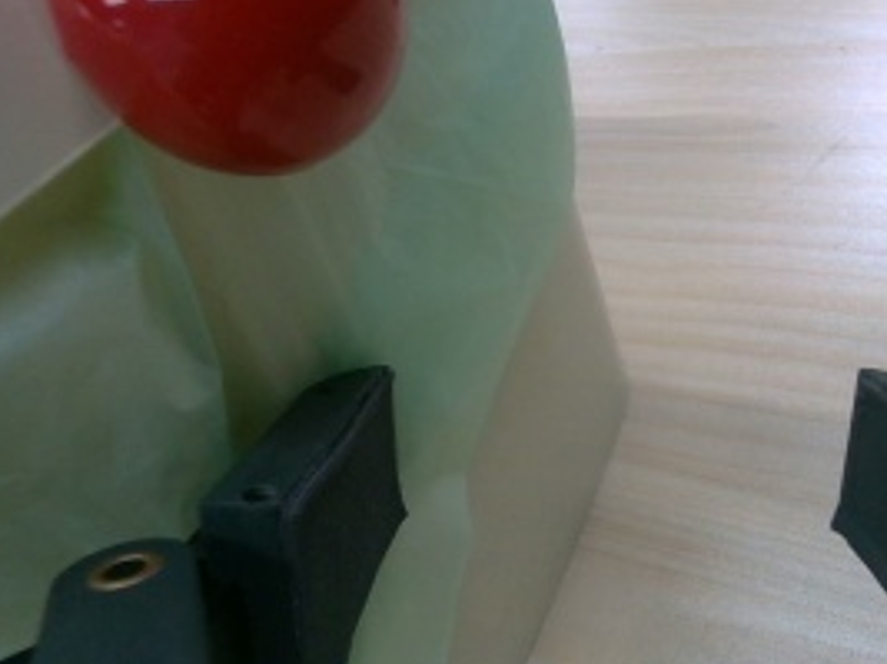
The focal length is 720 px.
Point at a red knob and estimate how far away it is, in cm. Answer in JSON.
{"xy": [240, 58], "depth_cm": 5.9}
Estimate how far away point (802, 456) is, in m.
0.170
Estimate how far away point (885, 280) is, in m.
0.194
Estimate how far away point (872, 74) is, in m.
0.250
